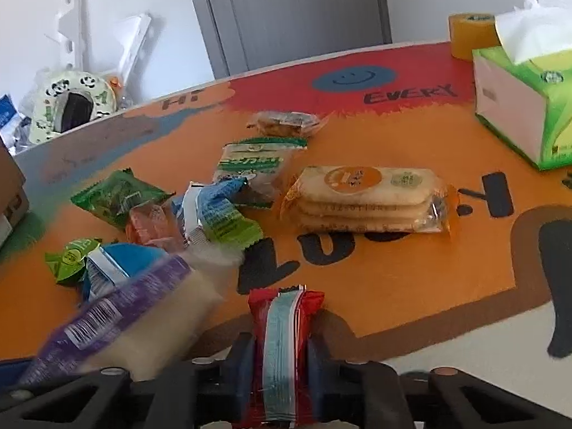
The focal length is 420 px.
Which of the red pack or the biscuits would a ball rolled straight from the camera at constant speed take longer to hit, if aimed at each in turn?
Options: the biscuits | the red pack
the biscuits
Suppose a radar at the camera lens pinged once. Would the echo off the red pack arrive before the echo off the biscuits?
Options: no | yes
yes
